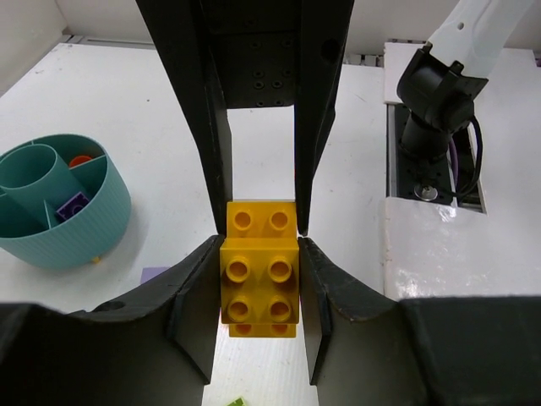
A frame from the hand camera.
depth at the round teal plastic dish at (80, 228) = 34.4 cm.
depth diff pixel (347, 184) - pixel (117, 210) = 7.8 cm.
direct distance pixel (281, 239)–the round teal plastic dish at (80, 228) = 28.8 cm.
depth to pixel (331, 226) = 42.7 cm.
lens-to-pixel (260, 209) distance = 14.8 cm.
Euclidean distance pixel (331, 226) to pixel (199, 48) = 33.0 cm.
